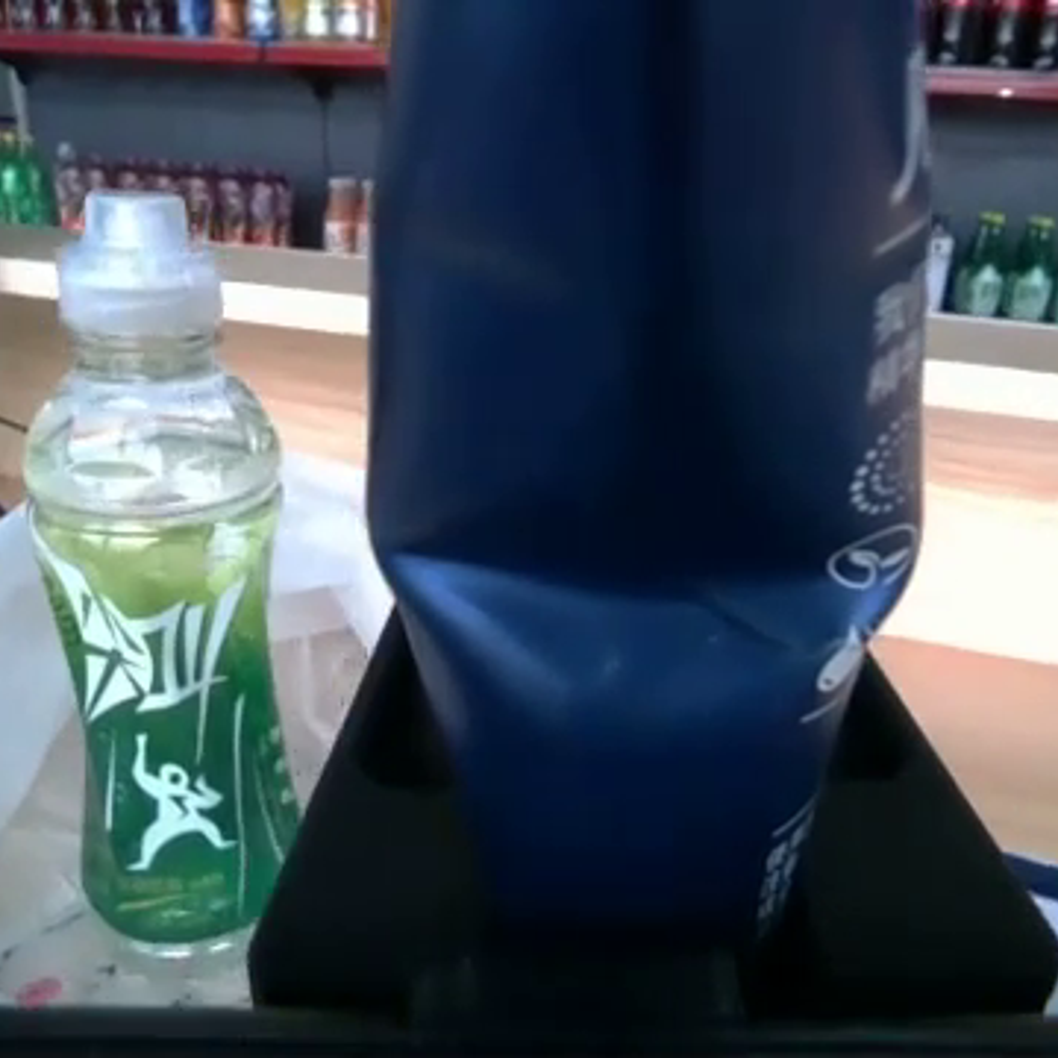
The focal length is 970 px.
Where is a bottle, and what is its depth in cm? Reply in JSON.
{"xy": [151, 459], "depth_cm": 23.5}
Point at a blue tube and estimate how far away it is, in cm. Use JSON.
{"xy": [645, 471], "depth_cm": 5.2}
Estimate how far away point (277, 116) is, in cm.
197.4
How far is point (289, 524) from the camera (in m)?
0.38
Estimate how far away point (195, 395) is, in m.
0.24
